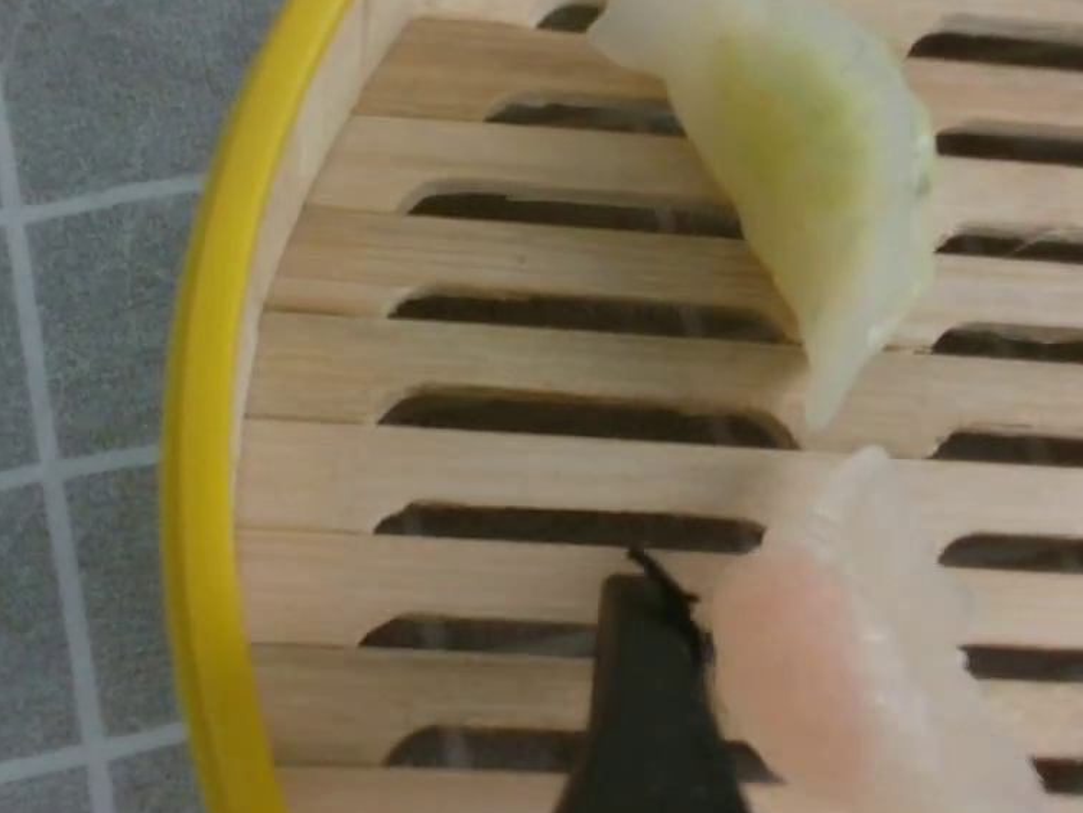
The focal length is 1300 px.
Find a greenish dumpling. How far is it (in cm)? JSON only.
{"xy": [796, 175], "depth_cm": 16.1}
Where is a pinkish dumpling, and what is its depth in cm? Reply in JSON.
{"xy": [842, 666], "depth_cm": 14.9}
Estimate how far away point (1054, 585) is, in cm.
16.7
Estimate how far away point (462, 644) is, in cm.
16.4
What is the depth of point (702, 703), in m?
0.094
